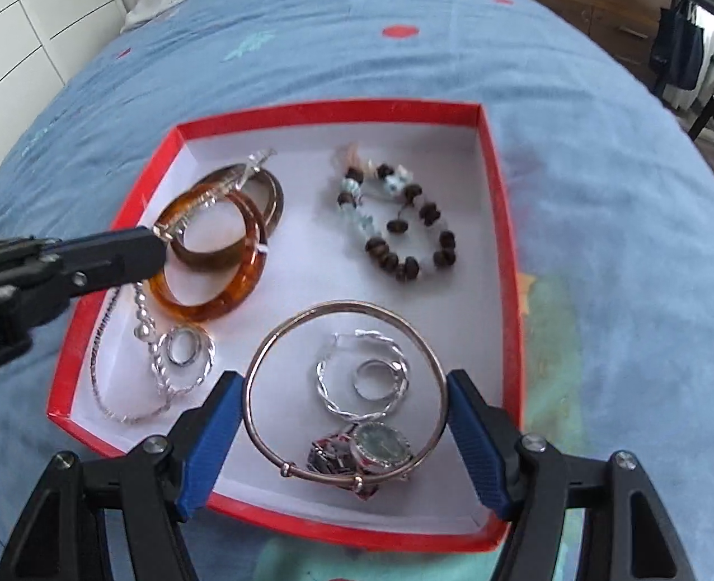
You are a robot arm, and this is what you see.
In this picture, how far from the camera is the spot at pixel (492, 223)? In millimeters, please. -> 145 millimeters
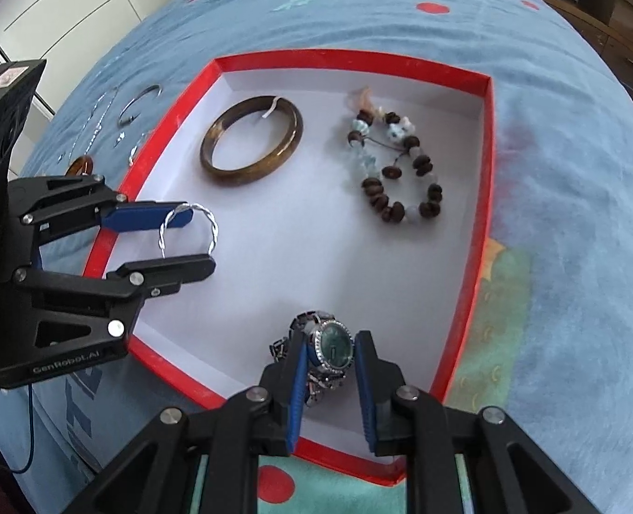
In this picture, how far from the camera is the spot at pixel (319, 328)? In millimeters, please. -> 114 millimeters
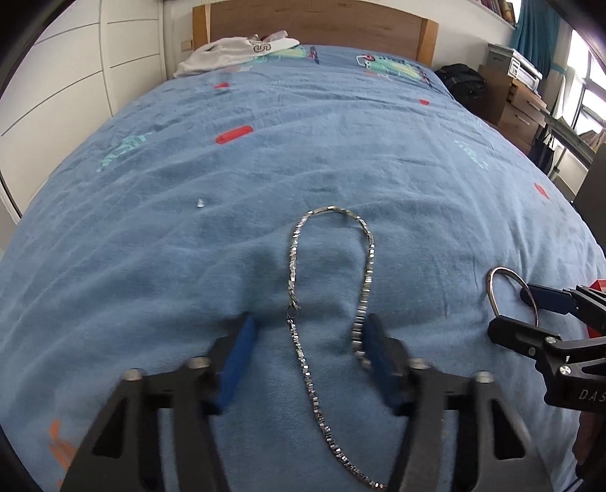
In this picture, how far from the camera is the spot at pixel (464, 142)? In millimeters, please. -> 304 millimeters
